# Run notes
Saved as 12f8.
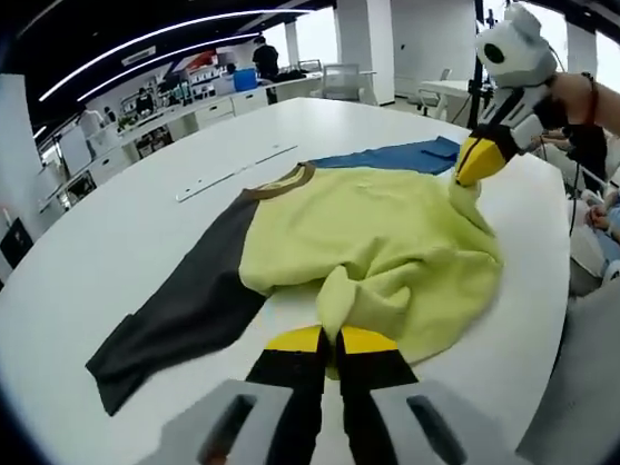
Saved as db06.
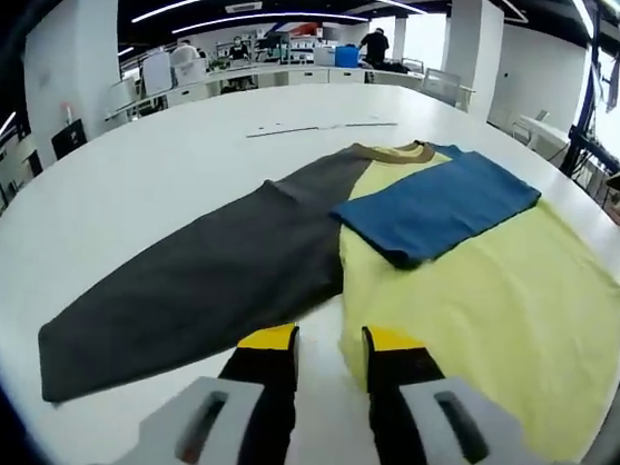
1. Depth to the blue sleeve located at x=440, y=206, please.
Looks like 0.201m.
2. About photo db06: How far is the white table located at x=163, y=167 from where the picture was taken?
About 0.308m from the camera.
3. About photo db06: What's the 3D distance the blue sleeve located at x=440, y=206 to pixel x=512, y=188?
~0.167m
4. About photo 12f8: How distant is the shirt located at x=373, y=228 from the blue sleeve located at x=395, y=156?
Around 0.227m, point to point.
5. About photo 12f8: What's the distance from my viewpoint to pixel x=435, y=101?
Somewhere near 2.302m.
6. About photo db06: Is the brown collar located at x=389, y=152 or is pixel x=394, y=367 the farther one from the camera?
I think the brown collar located at x=389, y=152.
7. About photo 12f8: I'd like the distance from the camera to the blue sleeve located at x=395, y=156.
The depth is 0.418m.
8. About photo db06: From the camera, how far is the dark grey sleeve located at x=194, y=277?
The camera is 0.154m from the dark grey sleeve located at x=194, y=277.
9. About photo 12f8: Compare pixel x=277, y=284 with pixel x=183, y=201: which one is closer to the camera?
It looks like pixel x=277, y=284 is nearer.
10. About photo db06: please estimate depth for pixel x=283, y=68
Estimated at 1.974m.
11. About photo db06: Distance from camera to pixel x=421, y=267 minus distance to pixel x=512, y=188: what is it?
-0.083m, approximately.
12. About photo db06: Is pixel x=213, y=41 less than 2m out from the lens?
nope
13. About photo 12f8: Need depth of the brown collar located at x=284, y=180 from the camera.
0.388m, roughly.
